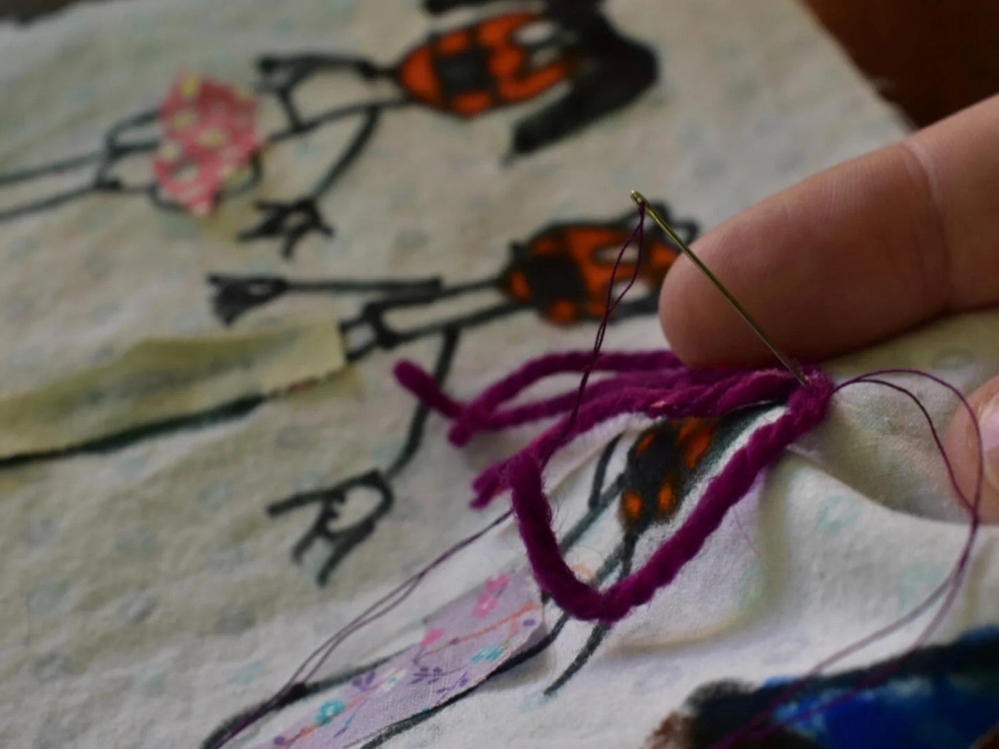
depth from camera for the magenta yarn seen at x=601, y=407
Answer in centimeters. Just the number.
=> 15.4
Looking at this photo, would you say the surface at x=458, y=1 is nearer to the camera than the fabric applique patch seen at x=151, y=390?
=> No
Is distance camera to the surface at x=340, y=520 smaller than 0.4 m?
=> Yes
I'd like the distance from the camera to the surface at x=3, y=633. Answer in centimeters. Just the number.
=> 15.9
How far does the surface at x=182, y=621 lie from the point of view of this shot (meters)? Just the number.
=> 0.161
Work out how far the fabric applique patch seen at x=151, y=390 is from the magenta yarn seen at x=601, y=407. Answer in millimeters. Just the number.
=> 66
